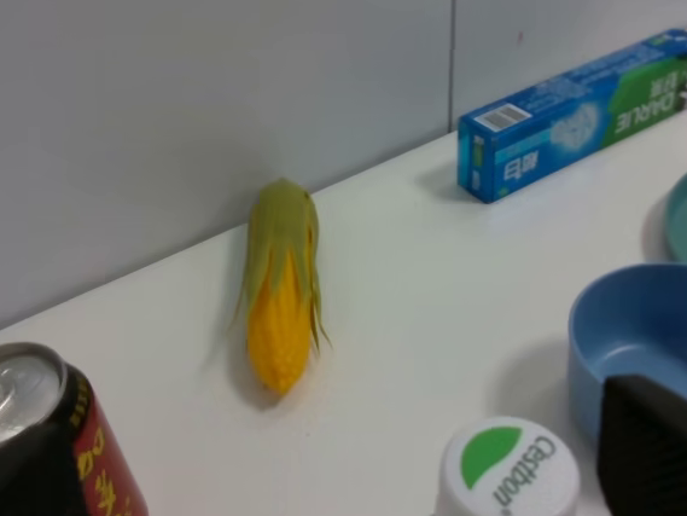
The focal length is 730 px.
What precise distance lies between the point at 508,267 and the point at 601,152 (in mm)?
158

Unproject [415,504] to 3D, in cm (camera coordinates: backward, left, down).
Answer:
(-35.0, -3.5, 11.8)

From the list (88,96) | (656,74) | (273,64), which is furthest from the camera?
(656,74)

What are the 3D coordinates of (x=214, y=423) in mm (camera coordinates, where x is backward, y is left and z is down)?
(-401, 71, 91)

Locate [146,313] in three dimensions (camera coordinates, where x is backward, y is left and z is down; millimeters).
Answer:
(-478, 128, 36)

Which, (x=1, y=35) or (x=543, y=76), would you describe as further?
(x=543, y=76)

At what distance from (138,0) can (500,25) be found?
0.292 m

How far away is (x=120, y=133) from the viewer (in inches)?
18.15

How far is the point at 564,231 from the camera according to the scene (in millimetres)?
505

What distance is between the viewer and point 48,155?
44.3 centimetres

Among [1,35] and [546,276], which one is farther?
[546,276]

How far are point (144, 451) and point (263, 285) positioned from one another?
0.361 ft

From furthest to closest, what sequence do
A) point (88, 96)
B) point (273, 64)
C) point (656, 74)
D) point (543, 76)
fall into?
point (543, 76) > point (656, 74) > point (273, 64) > point (88, 96)

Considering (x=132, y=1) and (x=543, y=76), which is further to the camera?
(x=543, y=76)

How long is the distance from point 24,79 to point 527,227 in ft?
1.086

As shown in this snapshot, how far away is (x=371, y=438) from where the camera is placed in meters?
0.384

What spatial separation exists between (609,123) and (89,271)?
1.299 feet

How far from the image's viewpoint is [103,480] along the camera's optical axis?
29.3 cm

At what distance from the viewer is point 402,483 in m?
0.360

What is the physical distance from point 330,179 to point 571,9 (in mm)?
252

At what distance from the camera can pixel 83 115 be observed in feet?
1.450

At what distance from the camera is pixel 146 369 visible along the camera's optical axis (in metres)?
0.438

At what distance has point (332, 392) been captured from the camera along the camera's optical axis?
1.349ft
